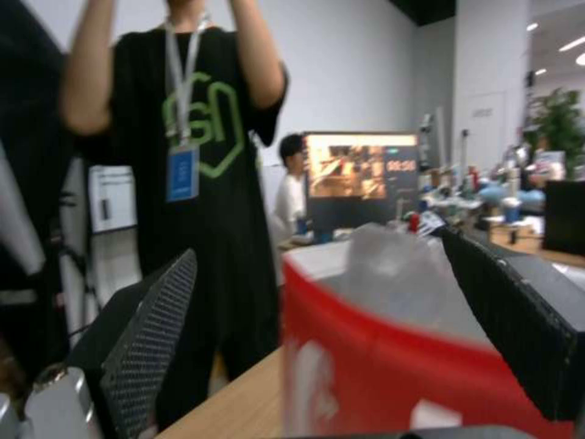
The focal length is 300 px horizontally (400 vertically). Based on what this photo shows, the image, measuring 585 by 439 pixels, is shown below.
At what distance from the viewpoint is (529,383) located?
0.078 metres

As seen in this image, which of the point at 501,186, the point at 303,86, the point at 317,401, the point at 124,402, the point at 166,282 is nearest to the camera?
the point at 124,402

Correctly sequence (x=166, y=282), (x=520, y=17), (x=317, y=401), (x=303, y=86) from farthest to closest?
(x=520, y=17), (x=303, y=86), (x=317, y=401), (x=166, y=282)

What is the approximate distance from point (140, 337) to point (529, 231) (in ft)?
7.100

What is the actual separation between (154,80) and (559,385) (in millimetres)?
804

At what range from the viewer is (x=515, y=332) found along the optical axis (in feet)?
0.271

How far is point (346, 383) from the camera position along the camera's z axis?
287 mm

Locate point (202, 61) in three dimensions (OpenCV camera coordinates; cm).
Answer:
(-21.8, -29.8, 72.7)

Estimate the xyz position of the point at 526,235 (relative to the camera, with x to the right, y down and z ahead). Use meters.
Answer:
(1.303, 0.047, 1.647)

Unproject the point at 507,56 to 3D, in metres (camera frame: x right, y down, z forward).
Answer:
(3.571, -2.079, 4.888)

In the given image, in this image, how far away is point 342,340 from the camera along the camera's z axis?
28.7 cm

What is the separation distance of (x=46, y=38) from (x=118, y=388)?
3.121 feet

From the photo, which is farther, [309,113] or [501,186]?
[309,113]

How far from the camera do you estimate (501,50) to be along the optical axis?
4.929m

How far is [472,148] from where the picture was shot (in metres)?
5.252

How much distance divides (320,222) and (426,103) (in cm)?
516.0

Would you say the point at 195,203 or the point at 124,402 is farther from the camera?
the point at 195,203

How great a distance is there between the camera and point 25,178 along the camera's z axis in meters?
0.750

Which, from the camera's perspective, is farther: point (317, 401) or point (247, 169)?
point (247, 169)

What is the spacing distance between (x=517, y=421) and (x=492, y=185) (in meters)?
2.984

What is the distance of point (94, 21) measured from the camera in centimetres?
57.5

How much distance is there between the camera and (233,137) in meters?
0.770

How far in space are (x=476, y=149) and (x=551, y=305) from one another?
6.113 metres
